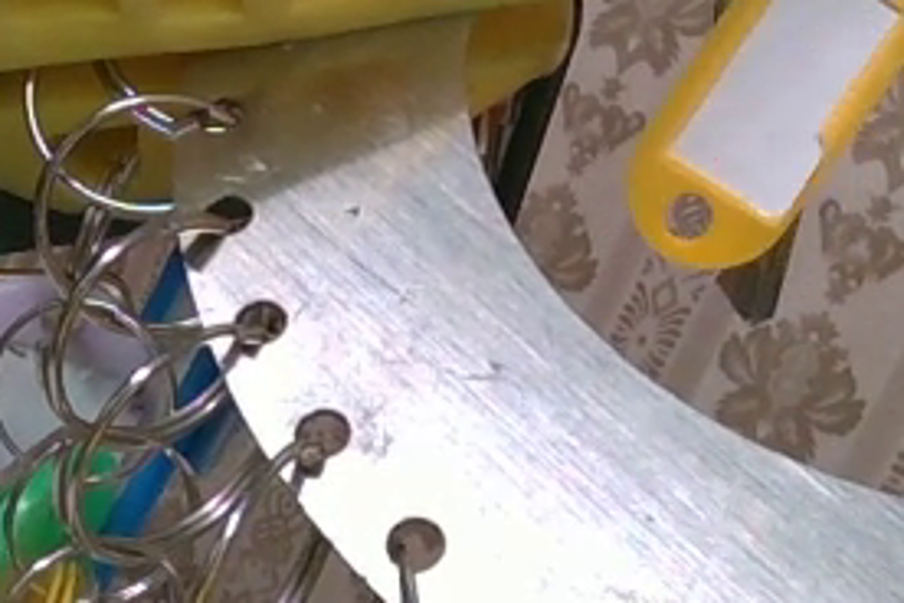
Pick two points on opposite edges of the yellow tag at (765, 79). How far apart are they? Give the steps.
Physical size: about 2.1 cm
Endpoints: (707, 37), (848, 139)
Apparent size = sqrt((848 - 707)^2 + (139 - 37)^2) = 174 px
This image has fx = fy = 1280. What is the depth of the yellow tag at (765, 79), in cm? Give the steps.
Distance = focal length * physical size / apparent size = 1280 * 2.1 / 174 = 15.4 cm
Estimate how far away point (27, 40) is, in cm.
11.0
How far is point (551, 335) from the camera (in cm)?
10.2
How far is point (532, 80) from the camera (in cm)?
13.1
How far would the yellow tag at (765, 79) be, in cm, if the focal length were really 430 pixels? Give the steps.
Distance = focal length * physical size / apparent size = 430 * 2.1 / 174 = 5.2 cm
